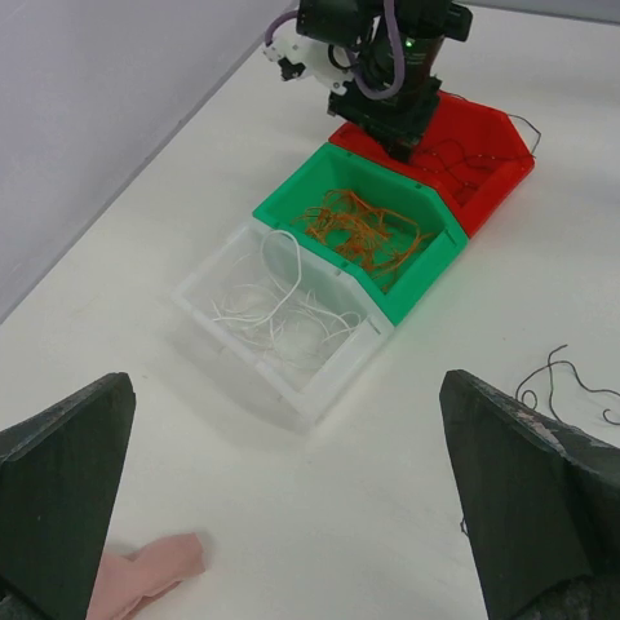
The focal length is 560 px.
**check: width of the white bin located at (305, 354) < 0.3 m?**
Yes

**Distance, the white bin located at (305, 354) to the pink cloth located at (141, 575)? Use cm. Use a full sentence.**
The 3D distance between the white bin located at (305, 354) and the pink cloth located at (141, 575) comes to 24.3 cm.

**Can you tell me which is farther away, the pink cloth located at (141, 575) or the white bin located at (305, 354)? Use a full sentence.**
As for the pink cloth located at (141, 575) and the white bin located at (305, 354), the farther away is the white bin.

